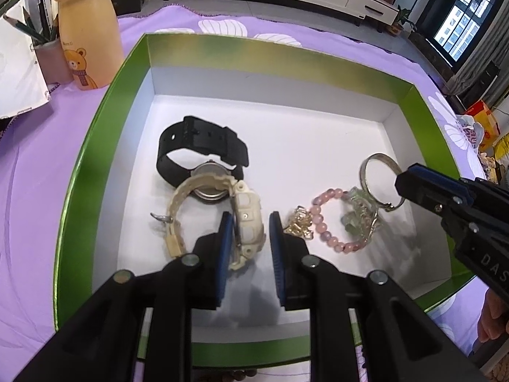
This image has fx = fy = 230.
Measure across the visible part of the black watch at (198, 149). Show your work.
Real size: about 5.3 cm
Edges: (157, 155), (244, 144)
Apparent size = sqrt((244 - 157)^2 + (155 - 144)^2) = 88 px
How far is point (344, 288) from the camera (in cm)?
6.2
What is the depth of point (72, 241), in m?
0.08
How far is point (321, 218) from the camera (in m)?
0.17
